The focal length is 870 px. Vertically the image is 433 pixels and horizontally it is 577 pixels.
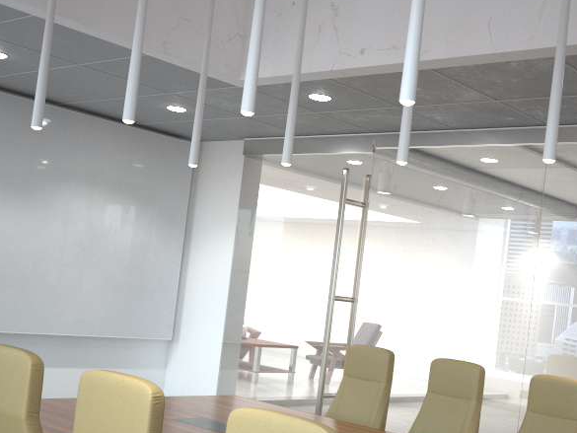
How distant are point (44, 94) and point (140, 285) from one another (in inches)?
195

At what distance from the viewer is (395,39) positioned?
644cm

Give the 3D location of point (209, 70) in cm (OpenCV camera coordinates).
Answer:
(-65, -120, 735)

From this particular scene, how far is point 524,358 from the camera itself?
7691 mm

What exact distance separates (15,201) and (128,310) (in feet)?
6.27

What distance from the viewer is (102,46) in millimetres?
7084

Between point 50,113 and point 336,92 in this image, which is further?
point 50,113

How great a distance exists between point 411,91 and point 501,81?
303cm

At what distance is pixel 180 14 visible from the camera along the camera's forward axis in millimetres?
7082

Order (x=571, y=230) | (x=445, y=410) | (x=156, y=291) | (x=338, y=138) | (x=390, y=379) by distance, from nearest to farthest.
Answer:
(x=445, y=410) → (x=390, y=379) → (x=571, y=230) → (x=338, y=138) → (x=156, y=291)

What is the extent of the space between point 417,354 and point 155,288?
367 centimetres

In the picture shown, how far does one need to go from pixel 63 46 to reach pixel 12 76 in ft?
5.48

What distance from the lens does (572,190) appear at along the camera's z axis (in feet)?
25.0

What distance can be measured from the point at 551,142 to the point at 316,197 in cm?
513

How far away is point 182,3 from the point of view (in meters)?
7.10

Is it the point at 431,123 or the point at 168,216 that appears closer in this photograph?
the point at 431,123

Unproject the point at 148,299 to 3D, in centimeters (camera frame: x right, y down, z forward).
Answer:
(-169, 100, 1063)

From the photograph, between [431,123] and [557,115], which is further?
[431,123]

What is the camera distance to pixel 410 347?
8.55 m

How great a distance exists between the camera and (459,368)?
6.10 m

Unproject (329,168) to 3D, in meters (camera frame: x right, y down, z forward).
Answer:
(0.46, -0.53, 9.63)

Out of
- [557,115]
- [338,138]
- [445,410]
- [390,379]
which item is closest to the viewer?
[557,115]

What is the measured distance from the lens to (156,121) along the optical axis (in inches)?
402
